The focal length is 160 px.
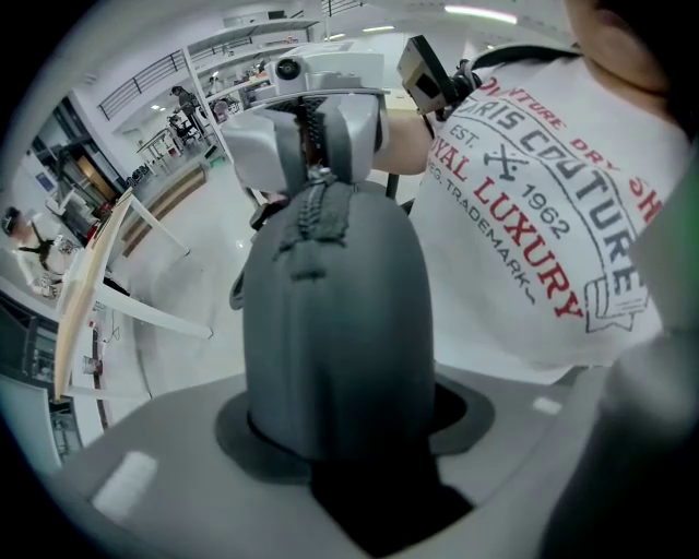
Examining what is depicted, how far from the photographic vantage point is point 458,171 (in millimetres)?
140

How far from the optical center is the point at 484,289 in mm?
153

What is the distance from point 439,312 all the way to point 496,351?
9.4 cm

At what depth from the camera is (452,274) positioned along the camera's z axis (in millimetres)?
191

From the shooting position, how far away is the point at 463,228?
0.158m

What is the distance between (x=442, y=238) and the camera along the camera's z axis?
0.192 meters

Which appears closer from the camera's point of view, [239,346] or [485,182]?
[485,182]

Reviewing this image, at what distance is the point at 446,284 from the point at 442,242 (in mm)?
56

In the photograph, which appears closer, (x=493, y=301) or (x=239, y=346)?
(x=493, y=301)

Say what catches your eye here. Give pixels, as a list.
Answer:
- dark grey glasses case [339, 317]

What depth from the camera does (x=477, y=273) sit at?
0.156 m

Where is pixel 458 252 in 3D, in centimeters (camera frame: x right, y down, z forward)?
(12.3, -3.0, 17.5)

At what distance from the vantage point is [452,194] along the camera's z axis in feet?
0.520

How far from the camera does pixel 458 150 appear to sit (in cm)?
13.2

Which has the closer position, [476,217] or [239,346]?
[476,217]

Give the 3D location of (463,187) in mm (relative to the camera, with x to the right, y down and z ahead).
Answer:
(115, -96, 141)

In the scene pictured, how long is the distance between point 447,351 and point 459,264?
139 millimetres

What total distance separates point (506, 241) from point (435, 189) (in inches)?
4.34
